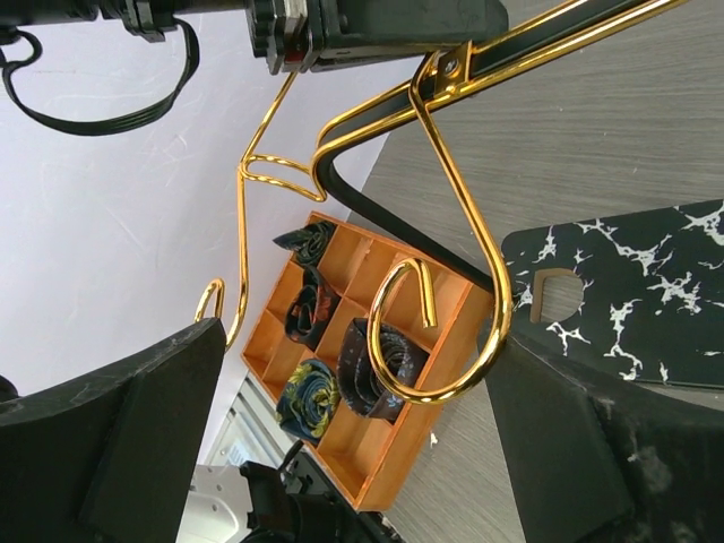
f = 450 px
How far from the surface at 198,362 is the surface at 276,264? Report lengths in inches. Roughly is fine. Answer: 24 inches
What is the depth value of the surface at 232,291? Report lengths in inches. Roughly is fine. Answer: 28 inches
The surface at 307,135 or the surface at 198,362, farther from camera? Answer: the surface at 307,135
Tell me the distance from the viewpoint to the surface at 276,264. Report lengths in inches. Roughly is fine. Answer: 28 inches
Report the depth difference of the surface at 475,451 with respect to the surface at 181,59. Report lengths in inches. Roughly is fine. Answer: -6 inches
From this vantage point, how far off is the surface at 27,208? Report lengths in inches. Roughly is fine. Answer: 21 inches
